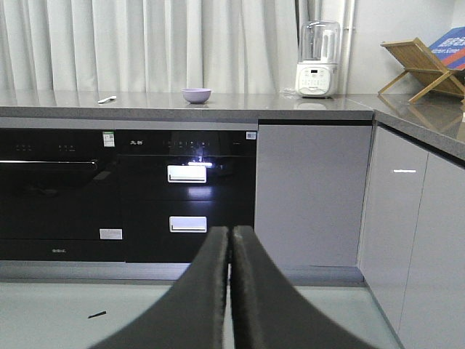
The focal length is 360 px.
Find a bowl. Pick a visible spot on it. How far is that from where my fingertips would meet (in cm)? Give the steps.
Where the fingertips would meet: pixel (232, 254), depth ≈ 12.0 cm
Bowl: pixel (197, 95), depth ≈ 154.0 cm
Ahead = object depth - fingertip depth = 154.0 - 12.0 = 142.0 cm
Right of the fingertips ≈ -15.0 cm
Down from the fingertips ≈ -32.0 cm
Total distance = sqrt(ahead^2 + right^2 + down^2) = sqrt(142.0^2 + (-15.0)^2 + (-32.0)^2) = 146.3 cm
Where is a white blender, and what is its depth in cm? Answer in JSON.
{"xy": [317, 61], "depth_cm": 176.9}
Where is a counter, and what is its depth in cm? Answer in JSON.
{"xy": [219, 109], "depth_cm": 143.9}
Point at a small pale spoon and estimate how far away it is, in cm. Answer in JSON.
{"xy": [106, 99], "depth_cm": 164.5}
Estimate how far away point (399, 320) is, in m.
1.21
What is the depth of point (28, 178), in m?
1.55
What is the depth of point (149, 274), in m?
1.70
